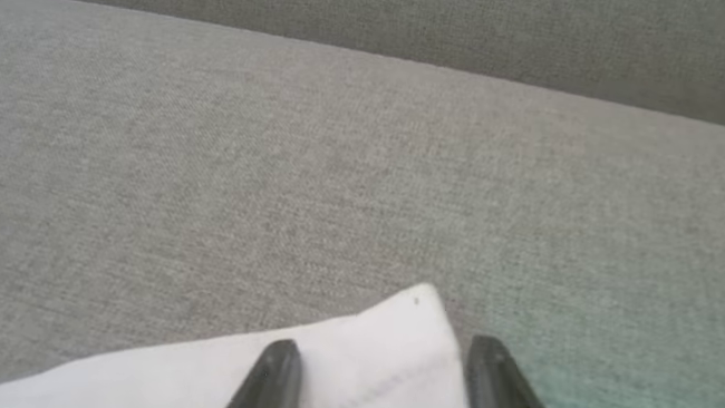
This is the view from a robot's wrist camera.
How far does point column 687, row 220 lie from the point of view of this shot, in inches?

4.6 in

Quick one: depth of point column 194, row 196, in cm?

11.8 cm

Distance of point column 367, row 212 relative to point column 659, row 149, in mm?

75 mm

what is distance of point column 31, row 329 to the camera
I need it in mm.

98 mm

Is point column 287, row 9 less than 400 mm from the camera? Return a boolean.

true

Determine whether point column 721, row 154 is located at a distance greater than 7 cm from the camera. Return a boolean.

true

